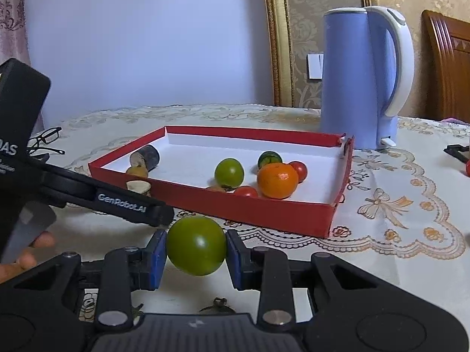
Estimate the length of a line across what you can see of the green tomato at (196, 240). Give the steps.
Physical size ≈ 3.0 cm
Edge pixels: (196, 215), (196, 276)
Size in the image = 276 − 215 = 61 px
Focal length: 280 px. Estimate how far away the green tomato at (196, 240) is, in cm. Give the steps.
Depth = focal length × physical size ÷ size in the image = 280 × 3.0 ÷ 61 = 13.8 cm
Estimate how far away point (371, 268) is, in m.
0.178
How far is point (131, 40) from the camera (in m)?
1.107
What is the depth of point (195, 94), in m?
1.134
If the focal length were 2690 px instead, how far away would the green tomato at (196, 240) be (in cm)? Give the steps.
Depth = focal length × physical size ÷ size in the image = 2690 × 3.0 ÷ 61 = 132.3 cm
